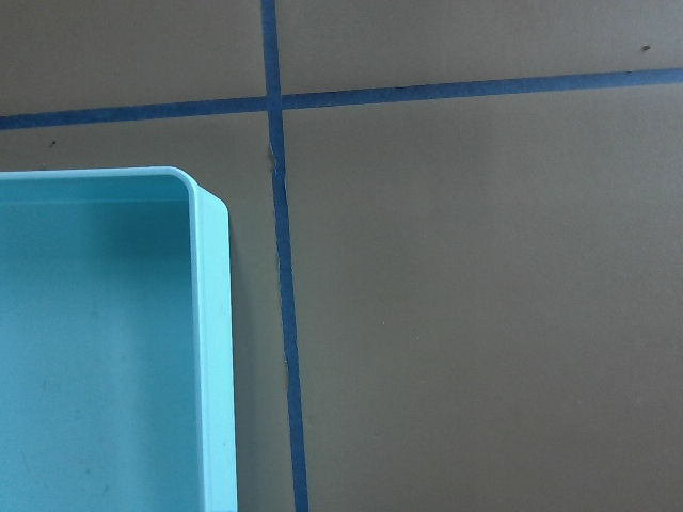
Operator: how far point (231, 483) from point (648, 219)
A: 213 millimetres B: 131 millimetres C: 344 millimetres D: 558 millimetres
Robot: C
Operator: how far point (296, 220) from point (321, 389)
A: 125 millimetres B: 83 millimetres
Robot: A
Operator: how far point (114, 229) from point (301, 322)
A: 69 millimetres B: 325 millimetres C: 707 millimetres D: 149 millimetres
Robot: D
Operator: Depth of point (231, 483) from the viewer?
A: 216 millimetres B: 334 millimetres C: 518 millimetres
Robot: B
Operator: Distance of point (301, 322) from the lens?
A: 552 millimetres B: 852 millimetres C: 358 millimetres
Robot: C
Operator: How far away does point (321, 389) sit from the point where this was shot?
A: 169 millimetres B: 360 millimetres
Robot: B
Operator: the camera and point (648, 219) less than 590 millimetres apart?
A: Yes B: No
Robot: A
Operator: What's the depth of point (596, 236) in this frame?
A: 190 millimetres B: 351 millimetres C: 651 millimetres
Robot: B
